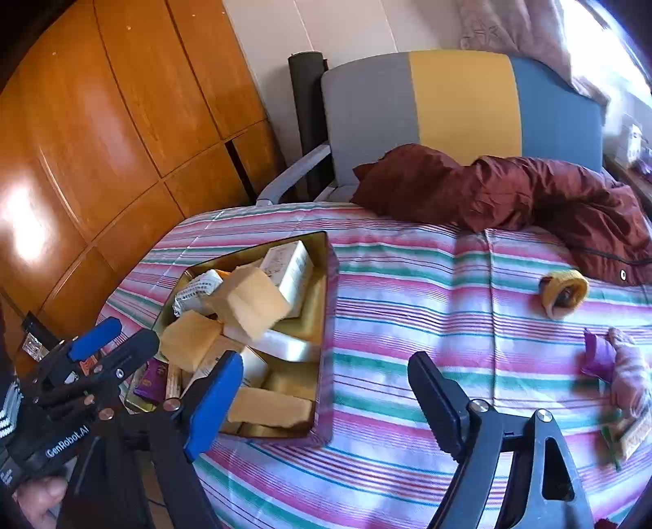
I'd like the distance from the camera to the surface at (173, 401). 2.9 inches
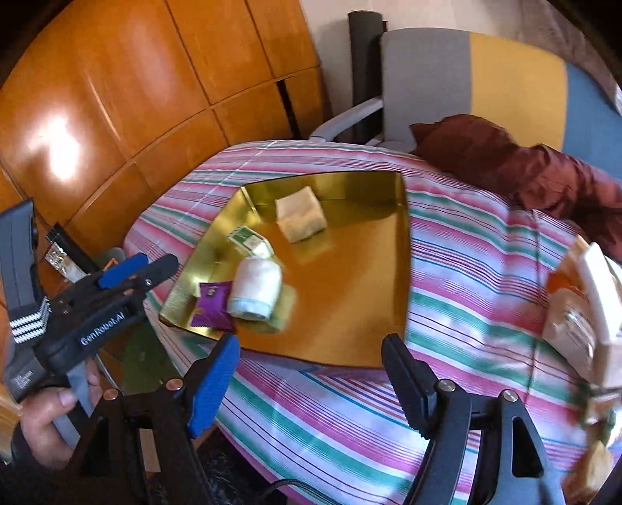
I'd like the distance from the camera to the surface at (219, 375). 3.5 inches
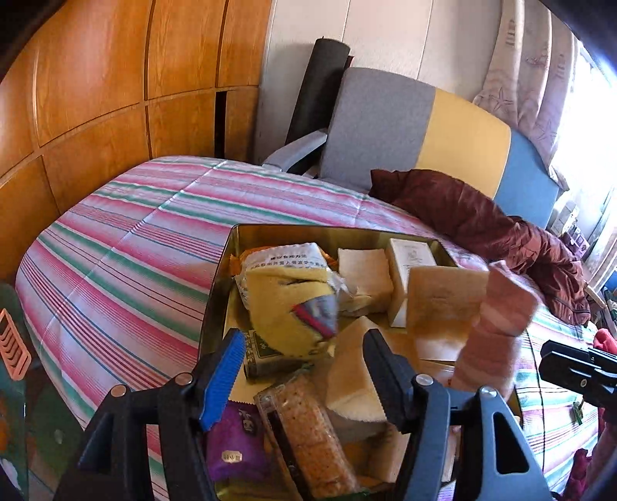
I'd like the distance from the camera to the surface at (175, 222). 12.8 inches
